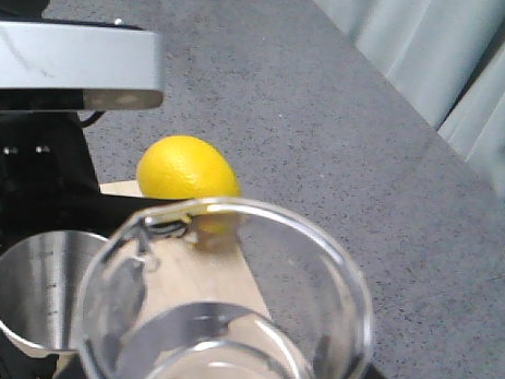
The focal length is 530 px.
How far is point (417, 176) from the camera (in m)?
0.572
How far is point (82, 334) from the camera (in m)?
0.086
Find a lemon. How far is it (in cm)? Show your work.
Pixel: (181, 166)
Edges: (137, 167), (230, 167)
Apparent span = 230 - 137 = 93 px
Physical span ≈ 6.8 cm
Distance from the camera = focal length · physical span / apparent span = 530 · 6.8 / 93 = 38.8 cm
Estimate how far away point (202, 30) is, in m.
0.671
